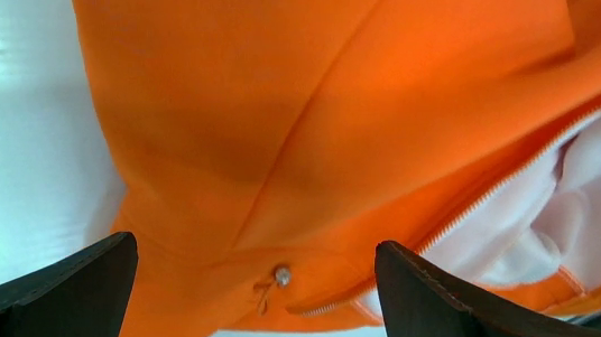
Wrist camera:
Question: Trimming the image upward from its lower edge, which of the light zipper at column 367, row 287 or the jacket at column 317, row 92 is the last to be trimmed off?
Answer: The jacket.

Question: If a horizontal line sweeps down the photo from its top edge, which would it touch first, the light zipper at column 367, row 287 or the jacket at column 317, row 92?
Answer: The jacket.

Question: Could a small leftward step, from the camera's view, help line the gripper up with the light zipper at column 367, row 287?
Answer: No.

